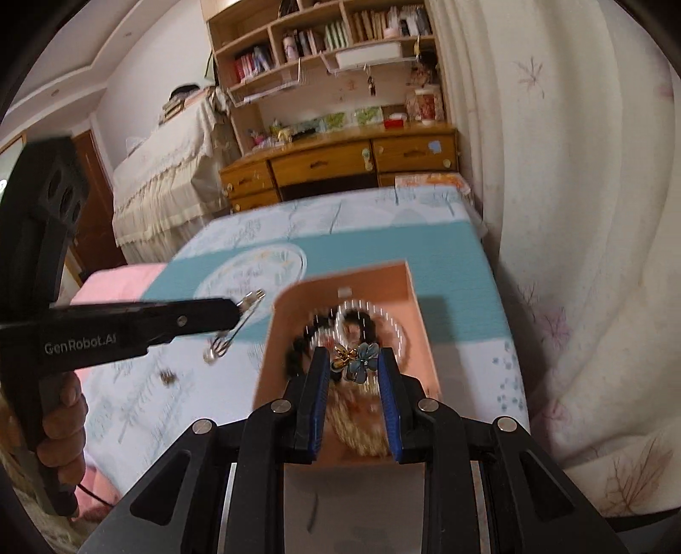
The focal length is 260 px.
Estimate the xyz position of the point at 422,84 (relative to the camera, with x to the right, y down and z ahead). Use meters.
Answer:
(0.381, -1.123, 1.038)

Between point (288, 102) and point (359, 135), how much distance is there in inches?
32.56

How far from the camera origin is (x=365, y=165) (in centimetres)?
102.8

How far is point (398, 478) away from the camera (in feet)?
0.493

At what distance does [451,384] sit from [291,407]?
0.539ft

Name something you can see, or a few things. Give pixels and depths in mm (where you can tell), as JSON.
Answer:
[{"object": "pin brooch", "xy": [221, 347]}, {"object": "wooden dresser", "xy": [340, 162], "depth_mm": 1048}, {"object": "cream curtain", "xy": [575, 212]}]

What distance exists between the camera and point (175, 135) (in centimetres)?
117.0

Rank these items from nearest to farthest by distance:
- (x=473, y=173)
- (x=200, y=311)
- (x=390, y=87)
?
(x=200, y=311), (x=473, y=173), (x=390, y=87)

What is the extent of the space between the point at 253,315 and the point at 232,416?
14.0cm

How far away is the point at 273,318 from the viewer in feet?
0.776

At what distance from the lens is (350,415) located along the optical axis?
0.590 feet

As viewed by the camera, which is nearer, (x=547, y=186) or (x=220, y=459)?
(x=220, y=459)

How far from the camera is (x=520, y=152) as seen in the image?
0.892ft

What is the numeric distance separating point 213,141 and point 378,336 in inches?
61.85

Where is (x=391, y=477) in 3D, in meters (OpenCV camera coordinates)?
(0.028, 0.133, 0.152)

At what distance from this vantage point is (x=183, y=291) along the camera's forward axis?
0.416 meters

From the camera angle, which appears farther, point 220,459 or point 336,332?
point 336,332

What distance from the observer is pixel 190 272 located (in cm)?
46.8
